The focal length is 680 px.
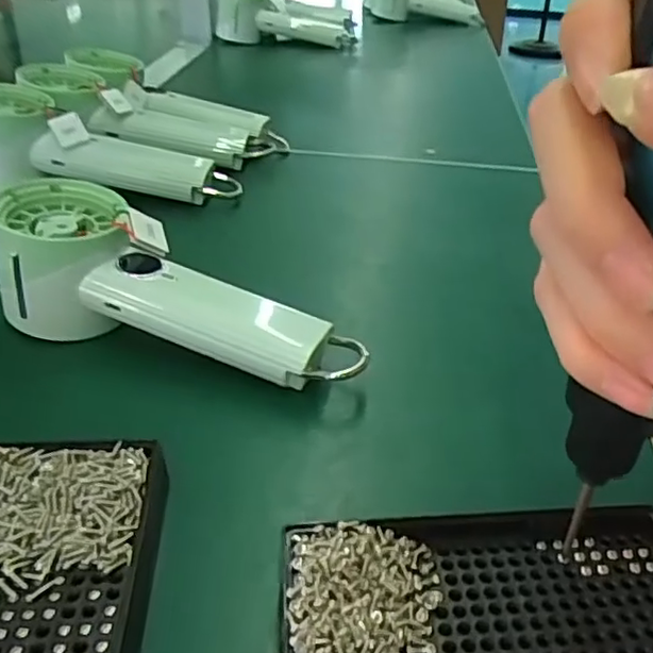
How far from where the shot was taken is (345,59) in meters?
0.941

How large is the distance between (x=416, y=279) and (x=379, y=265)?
0.030 metres

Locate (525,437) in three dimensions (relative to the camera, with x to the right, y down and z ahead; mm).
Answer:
(90, 50, 300)

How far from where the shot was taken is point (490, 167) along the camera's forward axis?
59.6cm

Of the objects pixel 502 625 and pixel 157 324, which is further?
pixel 157 324

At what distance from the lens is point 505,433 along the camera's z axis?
304 mm

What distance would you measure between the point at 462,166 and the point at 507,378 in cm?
30.7

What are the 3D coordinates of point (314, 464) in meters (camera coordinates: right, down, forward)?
(-0.005, 0.060, 0.293)

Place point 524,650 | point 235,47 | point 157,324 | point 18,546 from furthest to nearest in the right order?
point 235,47
point 157,324
point 18,546
point 524,650

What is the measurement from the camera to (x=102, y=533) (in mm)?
236

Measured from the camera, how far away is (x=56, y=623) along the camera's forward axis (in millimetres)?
212

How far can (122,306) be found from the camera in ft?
1.107

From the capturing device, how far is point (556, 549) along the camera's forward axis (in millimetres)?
239

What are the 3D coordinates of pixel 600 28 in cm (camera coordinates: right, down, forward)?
(5.9, -6.4, 14.4)

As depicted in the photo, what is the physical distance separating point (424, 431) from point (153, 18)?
6.908 feet

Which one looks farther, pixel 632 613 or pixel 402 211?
pixel 402 211

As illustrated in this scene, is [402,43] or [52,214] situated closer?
[52,214]

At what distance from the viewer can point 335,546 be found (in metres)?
0.224

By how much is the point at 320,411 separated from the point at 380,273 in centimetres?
13.8

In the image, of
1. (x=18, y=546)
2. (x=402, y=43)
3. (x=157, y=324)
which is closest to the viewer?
(x=18, y=546)

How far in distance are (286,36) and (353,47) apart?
93 millimetres

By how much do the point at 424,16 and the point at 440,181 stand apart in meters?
0.708

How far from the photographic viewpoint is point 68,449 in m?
0.261
